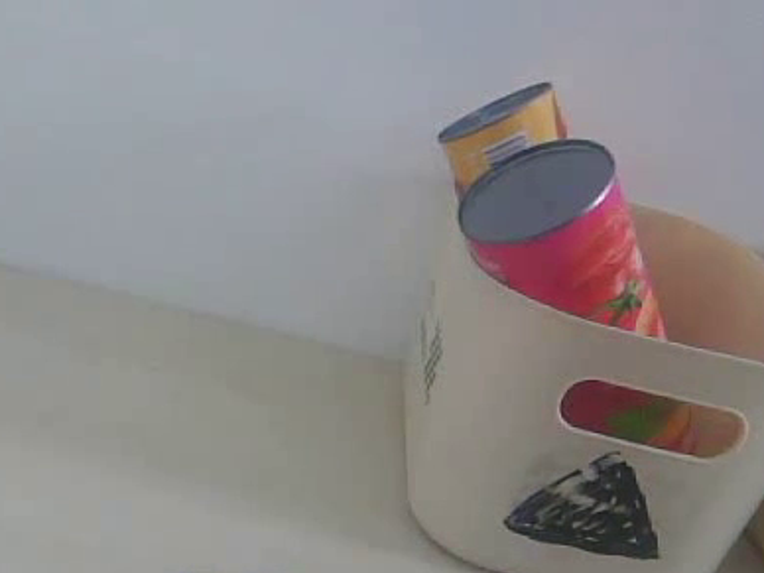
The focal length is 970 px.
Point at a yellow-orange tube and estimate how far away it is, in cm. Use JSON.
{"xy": [497, 130], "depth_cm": 44.3}
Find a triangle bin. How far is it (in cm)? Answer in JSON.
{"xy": [613, 469], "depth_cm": 40.8}
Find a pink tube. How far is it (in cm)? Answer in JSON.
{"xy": [573, 235], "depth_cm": 37.5}
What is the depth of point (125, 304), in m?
0.664
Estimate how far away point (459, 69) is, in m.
0.559
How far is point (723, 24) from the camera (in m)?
0.526
